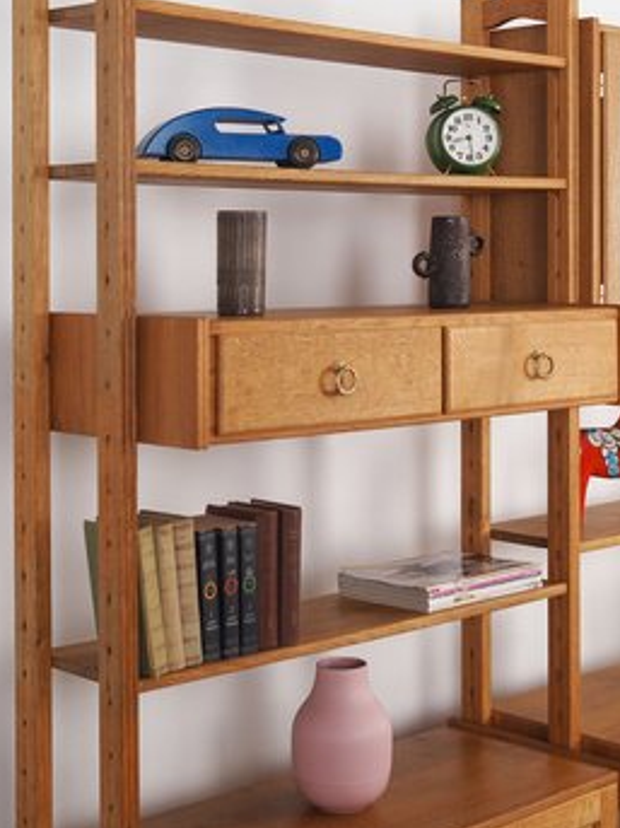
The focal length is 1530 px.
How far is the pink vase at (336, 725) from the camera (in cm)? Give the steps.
Edges: (342, 656), (342, 814)
Physical size ≈ 24.9 cm
Size in pixels = 814 − 656 = 158 px
Distance from the camera = focal length × physical size ÷ size in pixels = 1530 × 24.9 ÷ 158 = 241.1 cm
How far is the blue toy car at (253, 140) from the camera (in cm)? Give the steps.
Edges: (139, 140), (343, 152)
Physical size ≈ 30.9 cm
Size in pixels = √((343 − 139)² + (152 − 140)²) = 204 px
Distance from the camera = focal length × physical size ÷ size in pixels = 1530 × 30.9 ÷ 204 = 231.8 cm
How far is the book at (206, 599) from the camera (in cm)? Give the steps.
Edges: (203, 519), (213, 661)
Physical size ≈ 20.3 cm
Size in pixels = √((213 − 203)² + (661 − 519)²) = 142 px
Distance from the camera = focal length × physical size ÷ size in pixels = 1530 × 20.3 ÷ 142 = 218.7 cm
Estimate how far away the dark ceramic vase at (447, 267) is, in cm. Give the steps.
Edges: (447, 214), (447, 309)
Physical size ≈ 16.0 cm
Size in pixels = 309 − 214 = 95 px
Distance from the camera = focal length × physical size ÷ size in pixels = 1530 × 16.0 ÷ 95 = 257.7 cm
